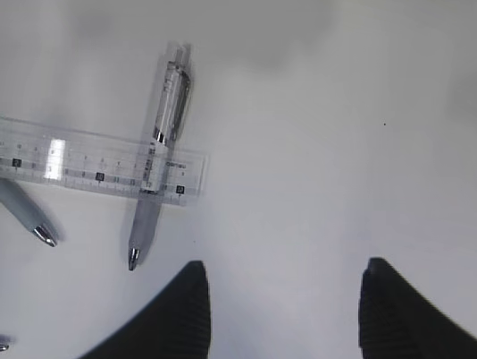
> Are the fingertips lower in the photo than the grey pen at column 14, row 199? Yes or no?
yes
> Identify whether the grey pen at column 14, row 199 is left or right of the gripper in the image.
left
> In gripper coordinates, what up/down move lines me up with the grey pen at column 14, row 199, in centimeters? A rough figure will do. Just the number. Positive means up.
-5
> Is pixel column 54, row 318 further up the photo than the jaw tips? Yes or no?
no
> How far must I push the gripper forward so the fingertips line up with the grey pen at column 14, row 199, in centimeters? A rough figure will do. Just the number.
15
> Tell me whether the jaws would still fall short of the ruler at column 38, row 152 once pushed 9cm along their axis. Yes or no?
yes
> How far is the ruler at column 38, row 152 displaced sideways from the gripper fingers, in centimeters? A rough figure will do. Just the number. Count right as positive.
-15
